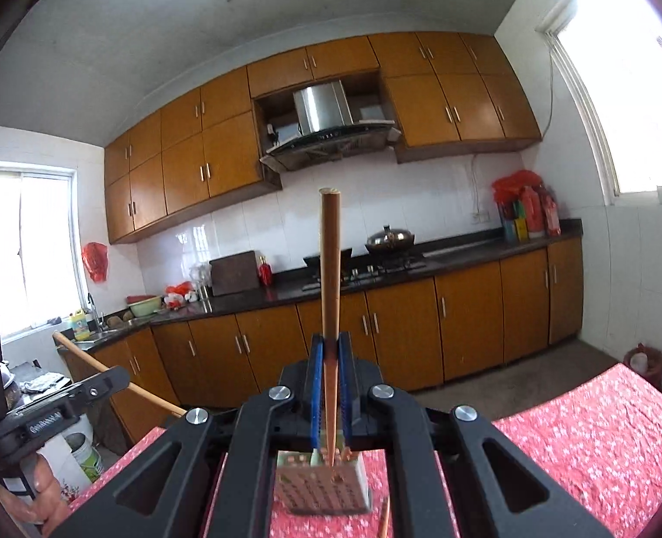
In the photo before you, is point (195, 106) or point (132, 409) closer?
point (132, 409)

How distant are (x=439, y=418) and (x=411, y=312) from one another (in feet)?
4.503

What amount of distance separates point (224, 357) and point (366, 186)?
4.957 ft

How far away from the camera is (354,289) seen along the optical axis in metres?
1.389

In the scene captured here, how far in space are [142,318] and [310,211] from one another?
159.0cm

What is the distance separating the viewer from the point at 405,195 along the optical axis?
1.844m

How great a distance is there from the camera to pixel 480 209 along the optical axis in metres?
1.782

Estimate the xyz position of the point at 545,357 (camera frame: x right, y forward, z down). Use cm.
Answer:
(142.6, 127.8, 57.8)

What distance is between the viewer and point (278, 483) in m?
0.267

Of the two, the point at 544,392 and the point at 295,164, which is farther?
the point at 295,164

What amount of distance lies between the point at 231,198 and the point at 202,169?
0.300 meters

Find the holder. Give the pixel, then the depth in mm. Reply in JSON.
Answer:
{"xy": [322, 488], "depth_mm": 260}

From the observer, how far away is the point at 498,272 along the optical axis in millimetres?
1288

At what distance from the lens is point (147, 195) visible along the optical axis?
1.681 meters

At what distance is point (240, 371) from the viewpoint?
1521 mm

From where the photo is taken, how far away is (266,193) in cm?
191.3

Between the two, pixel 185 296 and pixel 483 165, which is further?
pixel 185 296

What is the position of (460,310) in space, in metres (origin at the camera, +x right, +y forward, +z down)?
(0.714, 1.340, 0.225)
